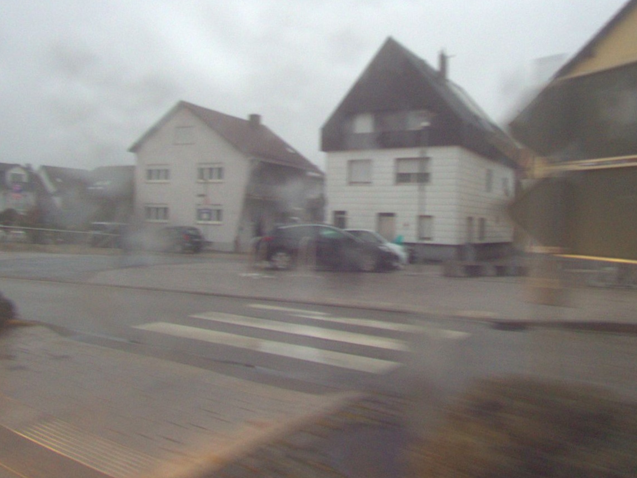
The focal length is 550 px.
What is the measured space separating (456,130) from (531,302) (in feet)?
70.7

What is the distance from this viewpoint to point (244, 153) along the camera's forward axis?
36.0 metres

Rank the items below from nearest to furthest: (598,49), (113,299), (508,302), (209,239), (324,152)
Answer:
(598,49) → (508,302) → (113,299) → (324,152) → (209,239)

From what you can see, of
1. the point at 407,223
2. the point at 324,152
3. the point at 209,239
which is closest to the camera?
the point at 407,223

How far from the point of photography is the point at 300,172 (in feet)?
146

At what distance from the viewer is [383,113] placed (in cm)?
3225

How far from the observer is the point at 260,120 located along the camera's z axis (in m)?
44.7

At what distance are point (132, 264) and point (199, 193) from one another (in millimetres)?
21682

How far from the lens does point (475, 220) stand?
32787 mm

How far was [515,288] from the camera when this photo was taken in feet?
38.6

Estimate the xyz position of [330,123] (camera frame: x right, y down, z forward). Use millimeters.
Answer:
(750, -6953, 33909)

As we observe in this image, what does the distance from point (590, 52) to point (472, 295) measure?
834 centimetres

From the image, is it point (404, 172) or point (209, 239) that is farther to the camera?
point (209, 239)

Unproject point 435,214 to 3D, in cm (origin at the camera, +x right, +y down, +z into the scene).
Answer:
(650, -130, 3058)

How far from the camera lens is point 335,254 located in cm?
1659

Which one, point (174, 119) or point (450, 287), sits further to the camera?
point (174, 119)

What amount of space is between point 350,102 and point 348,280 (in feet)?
71.6

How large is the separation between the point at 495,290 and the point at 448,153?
19805mm

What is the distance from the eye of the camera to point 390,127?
1259 inches

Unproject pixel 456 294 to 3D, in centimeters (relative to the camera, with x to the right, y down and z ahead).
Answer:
(271, 106, 1088)

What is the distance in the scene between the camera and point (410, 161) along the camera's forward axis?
103 ft

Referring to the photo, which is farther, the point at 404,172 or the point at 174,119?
the point at 174,119

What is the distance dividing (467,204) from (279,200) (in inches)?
550
